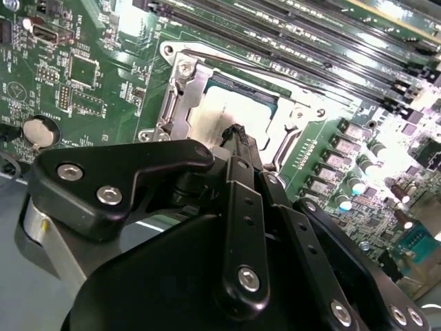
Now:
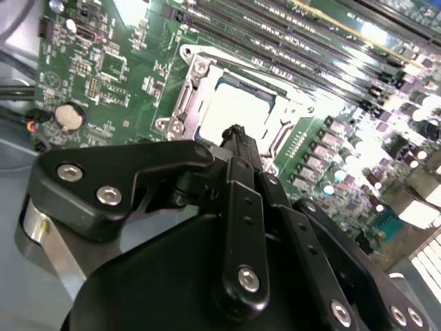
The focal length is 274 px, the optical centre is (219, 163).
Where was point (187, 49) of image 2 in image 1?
[169, 47]
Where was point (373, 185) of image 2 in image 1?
[400, 198]
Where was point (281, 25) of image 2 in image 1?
[281, 11]
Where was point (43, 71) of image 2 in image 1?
[6, 81]
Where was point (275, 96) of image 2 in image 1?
[277, 98]
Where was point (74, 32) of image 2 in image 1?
[32, 33]
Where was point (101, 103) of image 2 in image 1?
[75, 115]
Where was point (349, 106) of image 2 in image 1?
[368, 106]
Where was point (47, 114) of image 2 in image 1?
[16, 130]
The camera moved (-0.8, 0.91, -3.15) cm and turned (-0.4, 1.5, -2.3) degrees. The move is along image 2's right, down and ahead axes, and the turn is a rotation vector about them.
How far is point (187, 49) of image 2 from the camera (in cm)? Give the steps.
In image 1: (169, 47)
Lens distortion: small
Corrected for the turn = (169, 47) rotated by (0.4, -1.5, 2.3) degrees = (166, 42)
Shift in x = 166 - 187 = -21 px
Pixels from centre = 166 - 219 = -53 px
Depth = (focal length * move right - pixels from centre * move ahead) / shift = (274 * (-0.8) - (-53) * (-3.15)) / (-21) = (-219.2 - 166.95) / (-21) = -386.15 / (-21) = 18.4 cm
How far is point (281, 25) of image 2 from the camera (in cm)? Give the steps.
In image 1: (281, 11)
Lens distortion: small
Corrected for the turn = (281, 11) rotated by (0.4, -1.5, 2.3) degrees = (280, 12)
Shift in y = 12 - 25 = -13 px
Pixels from centre = 12 - 163 = -151 px
Depth = (focal length * move down - pixels from centre * move ahead) / shift = (274 * 0.91 - (-151) * (-3.15)) / (-13) = (249.34 - 475.65) / (-13) = -226.31 / (-13) = 17.4 cm
